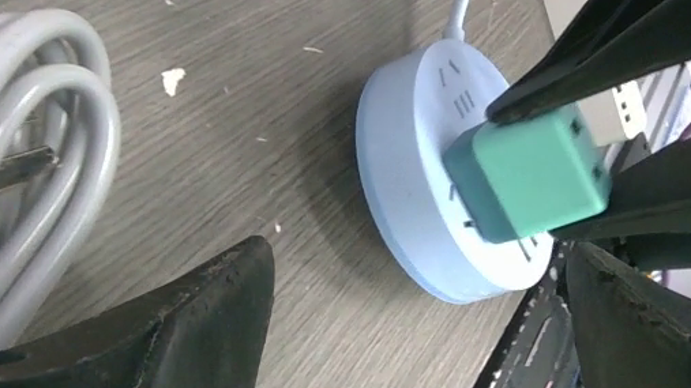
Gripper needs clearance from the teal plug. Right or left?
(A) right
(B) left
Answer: B
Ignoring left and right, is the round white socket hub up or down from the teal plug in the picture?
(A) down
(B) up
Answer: B
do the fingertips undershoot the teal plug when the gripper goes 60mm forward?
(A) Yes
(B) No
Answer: B
